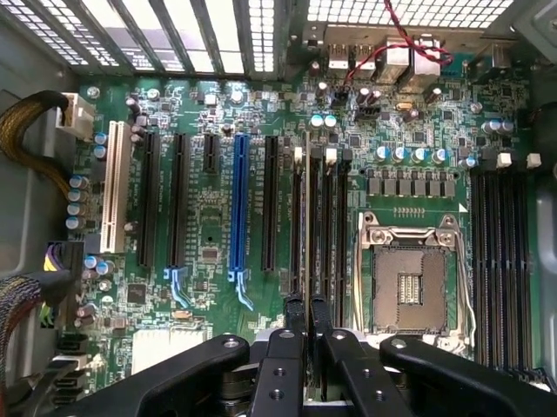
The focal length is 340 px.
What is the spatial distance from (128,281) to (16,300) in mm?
80

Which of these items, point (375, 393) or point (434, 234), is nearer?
point (375, 393)

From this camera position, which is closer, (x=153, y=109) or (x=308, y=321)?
(x=308, y=321)

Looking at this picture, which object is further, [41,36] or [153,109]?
[153,109]

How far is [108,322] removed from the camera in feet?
0.734

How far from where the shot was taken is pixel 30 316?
208 mm

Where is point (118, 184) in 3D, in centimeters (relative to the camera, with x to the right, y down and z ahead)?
(-10.2, -1.8, 21.8)

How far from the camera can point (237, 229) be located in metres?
0.224

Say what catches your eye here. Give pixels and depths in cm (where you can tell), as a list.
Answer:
- ram [307,218]
- open processor socket [410,282]: 22.9 cm

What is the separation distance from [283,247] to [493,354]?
0.512 feet

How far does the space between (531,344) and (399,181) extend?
0.458ft

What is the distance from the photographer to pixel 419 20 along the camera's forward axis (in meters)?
0.202

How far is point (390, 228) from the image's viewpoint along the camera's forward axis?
230mm

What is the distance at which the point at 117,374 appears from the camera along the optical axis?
0.728 feet

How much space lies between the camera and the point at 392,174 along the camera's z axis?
0.236 meters

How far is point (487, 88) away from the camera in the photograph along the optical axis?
24.5 cm

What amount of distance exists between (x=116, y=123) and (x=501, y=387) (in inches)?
9.16

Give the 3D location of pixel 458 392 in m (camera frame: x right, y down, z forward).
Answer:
(0.045, 0.045, 0.085)
